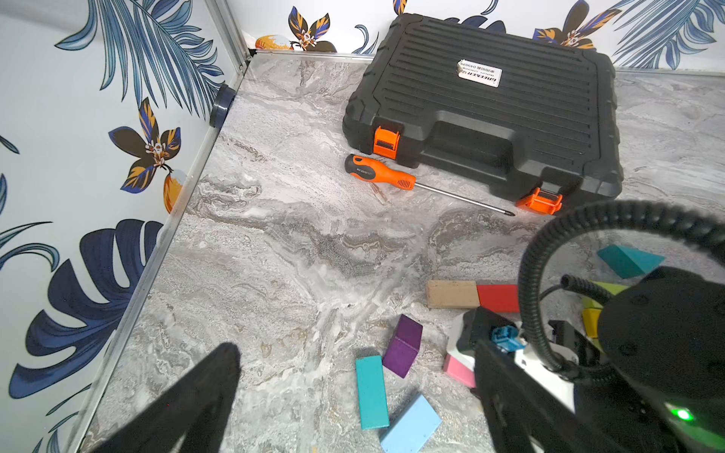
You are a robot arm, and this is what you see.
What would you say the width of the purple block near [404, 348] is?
Around 3.1 centimeters across.
